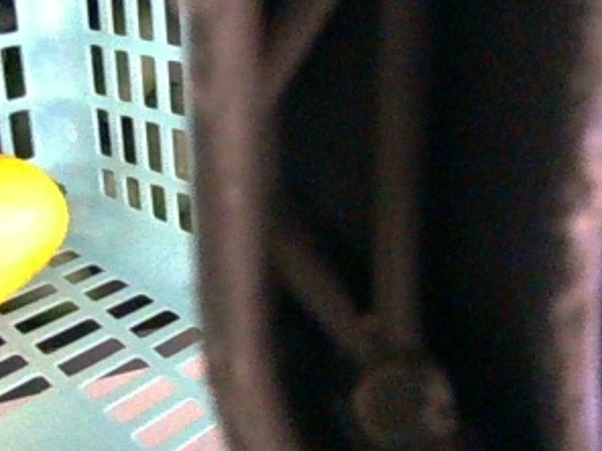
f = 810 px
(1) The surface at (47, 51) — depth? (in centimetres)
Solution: 33.2 centimetres.
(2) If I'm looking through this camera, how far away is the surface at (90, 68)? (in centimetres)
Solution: 33.8 centimetres.
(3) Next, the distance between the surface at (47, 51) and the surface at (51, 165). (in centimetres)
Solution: 4.9 centimetres.
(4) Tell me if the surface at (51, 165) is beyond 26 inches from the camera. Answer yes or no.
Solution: No.
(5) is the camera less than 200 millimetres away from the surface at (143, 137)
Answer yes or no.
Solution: No.
